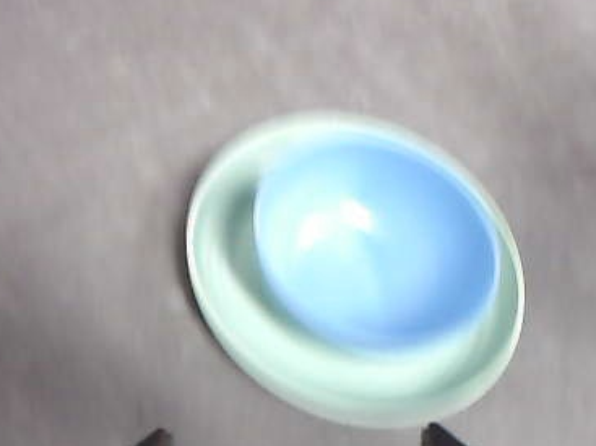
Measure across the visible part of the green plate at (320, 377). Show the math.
Physical size: about 20.2 cm
Edges: (189, 204), (519, 336)
Size in pixels = sqrt((519 - 189)^2 + (336 - 204)^2) = 355 px
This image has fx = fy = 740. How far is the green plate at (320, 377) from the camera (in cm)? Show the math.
Depth = focal length * physical size / size in pixels = 740 * 20.2 / 355 = 42.1 cm
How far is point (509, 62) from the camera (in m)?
0.576
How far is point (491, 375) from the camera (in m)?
0.418
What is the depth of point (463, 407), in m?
0.417
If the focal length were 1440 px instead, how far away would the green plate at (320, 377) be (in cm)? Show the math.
Depth = focal length * physical size / size in pixels = 1440 * 20.2 / 355 = 81.9 cm
